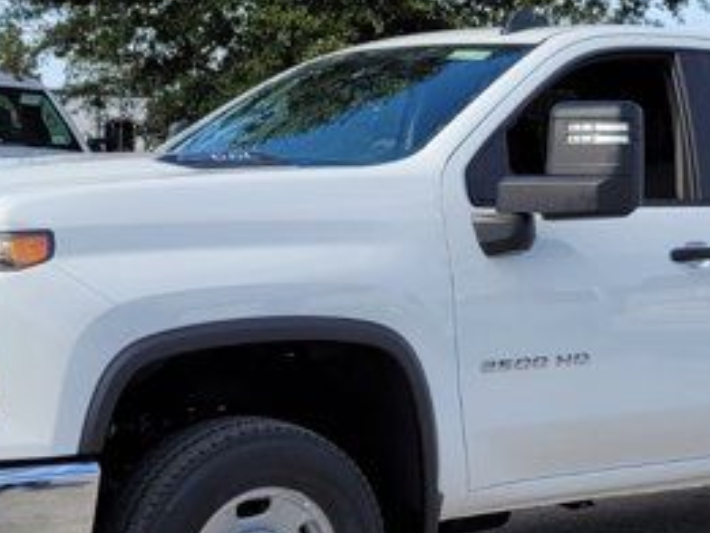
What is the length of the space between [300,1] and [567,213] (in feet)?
29.4

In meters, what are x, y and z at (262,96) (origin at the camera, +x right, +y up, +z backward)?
(-0.34, 0.63, -6.15)

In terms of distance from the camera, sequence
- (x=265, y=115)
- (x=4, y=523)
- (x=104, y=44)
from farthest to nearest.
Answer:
(x=104, y=44)
(x=265, y=115)
(x=4, y=523)

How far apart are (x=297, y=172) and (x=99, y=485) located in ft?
3.43

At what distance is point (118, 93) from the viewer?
1506cm

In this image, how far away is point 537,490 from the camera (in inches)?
202

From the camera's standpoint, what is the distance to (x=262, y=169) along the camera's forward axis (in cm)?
474

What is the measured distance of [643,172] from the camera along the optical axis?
16.8 feet

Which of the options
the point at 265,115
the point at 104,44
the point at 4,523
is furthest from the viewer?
the point at 104,44

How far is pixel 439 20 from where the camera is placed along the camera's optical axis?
13914mm

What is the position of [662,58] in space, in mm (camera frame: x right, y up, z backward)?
(1055, 715, -5592)

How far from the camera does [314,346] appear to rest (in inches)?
187

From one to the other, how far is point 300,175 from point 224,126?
141 cm

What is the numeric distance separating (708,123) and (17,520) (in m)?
2.76

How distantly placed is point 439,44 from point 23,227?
207 cm

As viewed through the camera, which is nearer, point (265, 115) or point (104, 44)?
point (265, 115)

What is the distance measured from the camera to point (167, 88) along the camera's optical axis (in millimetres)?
14647

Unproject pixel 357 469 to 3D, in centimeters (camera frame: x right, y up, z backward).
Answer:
(1, -59, -473)

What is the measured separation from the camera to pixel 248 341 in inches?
176

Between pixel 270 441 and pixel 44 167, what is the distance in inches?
44.3

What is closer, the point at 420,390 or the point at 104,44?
the point at 420,390

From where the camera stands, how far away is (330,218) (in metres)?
4.66
